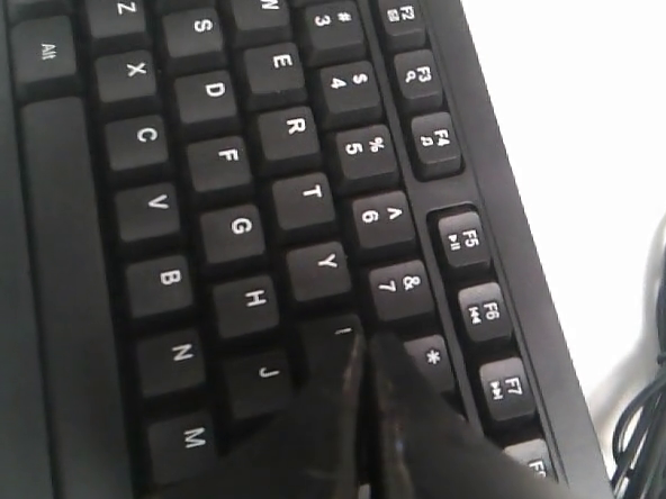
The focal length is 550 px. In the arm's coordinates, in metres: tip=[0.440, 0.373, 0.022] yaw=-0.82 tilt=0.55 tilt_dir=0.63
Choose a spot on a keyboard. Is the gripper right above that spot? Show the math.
Keyboard: at (226, 169)
Spot straight below the gripper: (361, 398)
Error right in the image ≈ -0.035 m
Error up in the image ≈ 0.056 m
Image right, in the arm's axes = (cos(yaw), sin(yaw)) = (cos(-0.82), sin(-0.82)) = (0.682, -0.731)
Image up, in the arm's axes = (-sin(yaw), cos(yaw)) = (0.731, 0.682)
Move = error right · image right + error up · image up = -0.035 · (0.682, -0.731) + 0.056 · (0.731, 0.682) = (0.017, 0.064) m
Goal = tip + move = (0.440, 0.373) + (0.017, 0.064) = (0.457, 0.437) m
Distance to move = √(0.017² + 0.064²) = 0.066 m
Lined up (within 0.02 m)? 0.066 ≥ 0.02, so no
